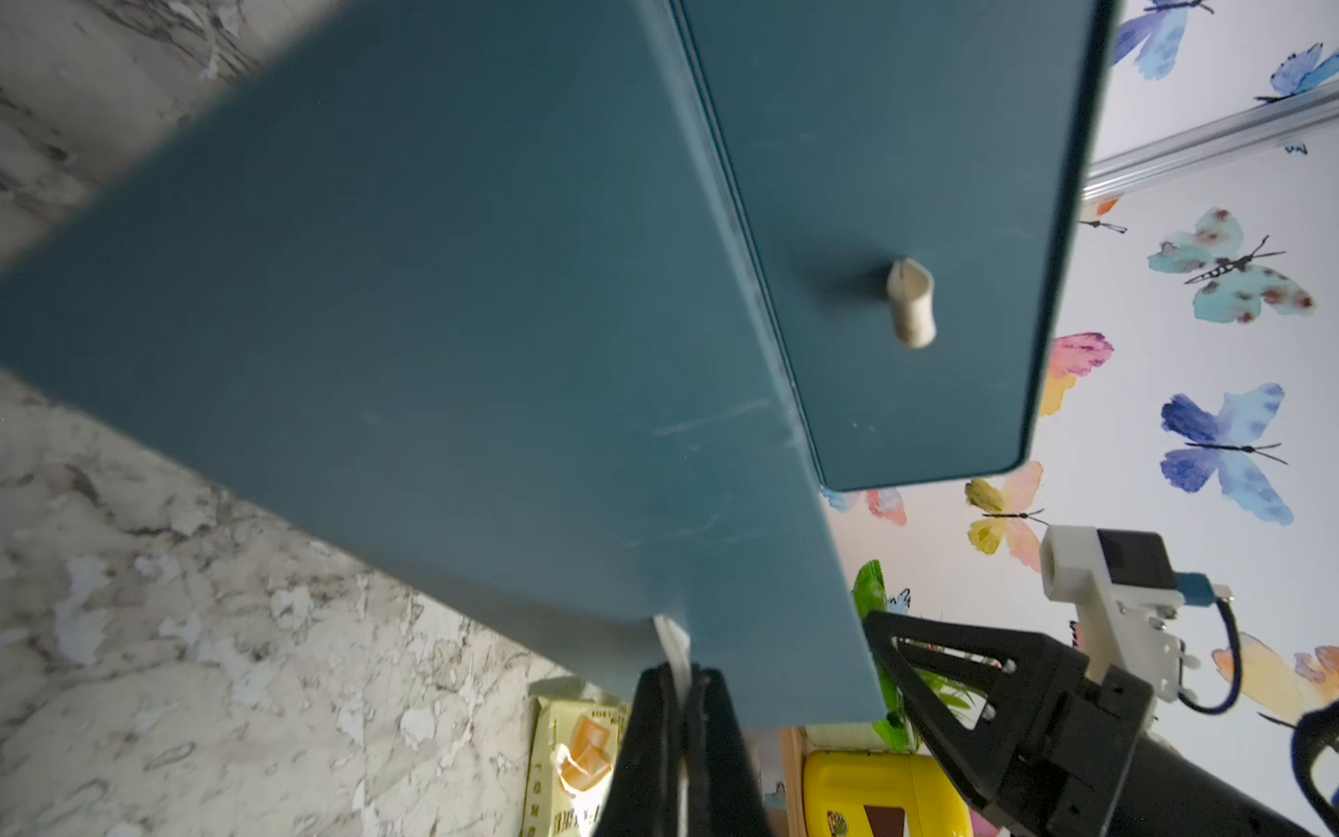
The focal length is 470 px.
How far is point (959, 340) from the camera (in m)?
0.138
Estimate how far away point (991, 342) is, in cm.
13.8
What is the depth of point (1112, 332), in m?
0.565
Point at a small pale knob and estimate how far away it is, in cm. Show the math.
Pixel: (909, 277)
Edge pixels: (908, 258), (913, 349)
Apparent size = √((913 - 908)² + (349 - 258)²) = 91 px
True size ≈ 2.1 cm
Depth = focal length × true size / apparent size = 470 × 2.1 / 91 = 10.8 cm
